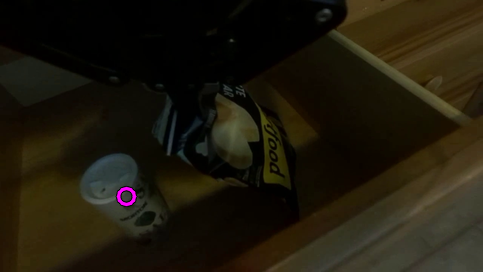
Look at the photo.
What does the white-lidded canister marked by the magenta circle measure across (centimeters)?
3.9
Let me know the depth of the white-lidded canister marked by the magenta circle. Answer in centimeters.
19.0
